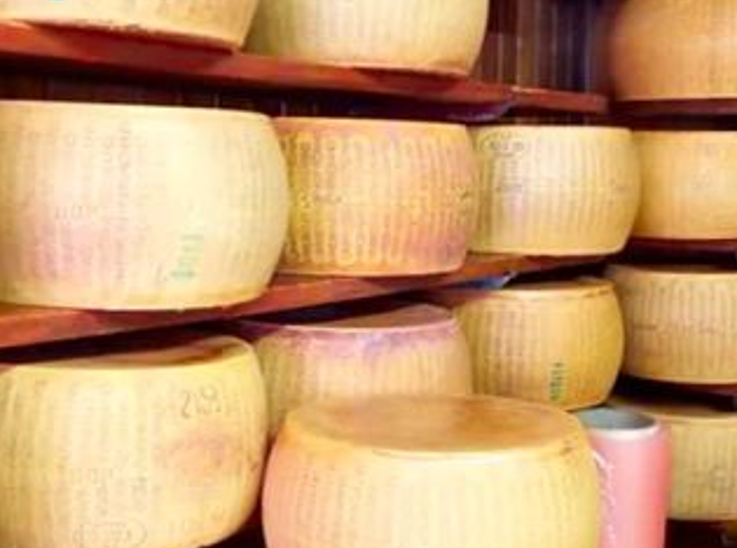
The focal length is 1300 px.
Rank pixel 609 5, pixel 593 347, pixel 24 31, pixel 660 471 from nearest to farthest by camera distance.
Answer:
pixel 24 31
pixel 660 471
pixel 593 347
pixel 609 5

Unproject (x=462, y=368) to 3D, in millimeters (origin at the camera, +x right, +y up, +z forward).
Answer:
(139, -142, 1935)

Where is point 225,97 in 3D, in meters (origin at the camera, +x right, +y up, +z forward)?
(-0.23, 0.28, 2.09)

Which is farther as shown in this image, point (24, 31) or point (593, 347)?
point (593, 347)

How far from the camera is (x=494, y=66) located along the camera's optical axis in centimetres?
272

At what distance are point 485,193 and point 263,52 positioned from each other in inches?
22.1

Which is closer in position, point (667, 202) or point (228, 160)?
point (228, 160)

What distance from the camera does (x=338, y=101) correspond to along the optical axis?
2327mm

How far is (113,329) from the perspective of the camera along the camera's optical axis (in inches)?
58.2

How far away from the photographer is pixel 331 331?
1.79 meters

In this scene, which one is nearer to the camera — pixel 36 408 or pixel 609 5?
pixel 36 408

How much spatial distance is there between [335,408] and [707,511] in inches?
49.6

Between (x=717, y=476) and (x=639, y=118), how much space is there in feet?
2.71

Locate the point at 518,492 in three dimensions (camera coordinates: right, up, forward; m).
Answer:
(0.16, -0.24, 1.42)

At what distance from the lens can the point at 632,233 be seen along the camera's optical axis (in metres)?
2.63

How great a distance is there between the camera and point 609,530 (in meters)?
1.79

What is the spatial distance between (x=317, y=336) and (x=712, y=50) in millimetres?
1175

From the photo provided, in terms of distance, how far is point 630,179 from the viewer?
2380 millimetres

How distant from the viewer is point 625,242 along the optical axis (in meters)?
2.55

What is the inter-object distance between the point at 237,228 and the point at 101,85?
541 millimetres

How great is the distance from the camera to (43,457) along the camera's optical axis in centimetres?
142

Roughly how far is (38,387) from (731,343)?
61.8 inches

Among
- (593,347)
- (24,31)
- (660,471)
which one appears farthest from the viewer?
(593,347)
